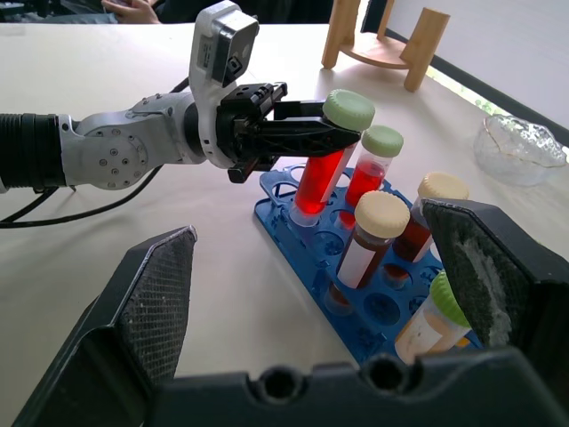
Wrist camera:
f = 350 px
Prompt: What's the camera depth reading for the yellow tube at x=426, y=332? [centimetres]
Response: Approximately 20.0 cm

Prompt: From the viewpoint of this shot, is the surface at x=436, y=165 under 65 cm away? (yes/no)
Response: Yes

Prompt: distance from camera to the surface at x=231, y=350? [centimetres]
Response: Approximately 25.4 cm

